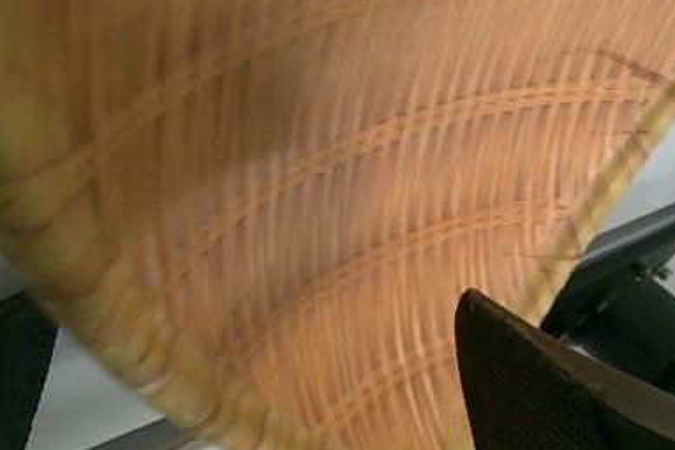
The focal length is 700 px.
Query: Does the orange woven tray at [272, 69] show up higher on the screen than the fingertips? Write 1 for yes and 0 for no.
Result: 1
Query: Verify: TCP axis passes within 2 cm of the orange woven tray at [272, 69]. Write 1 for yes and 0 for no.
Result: 0
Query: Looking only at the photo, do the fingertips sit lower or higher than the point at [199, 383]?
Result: higher
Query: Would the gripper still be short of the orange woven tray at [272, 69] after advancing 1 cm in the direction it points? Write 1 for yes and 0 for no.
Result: 1
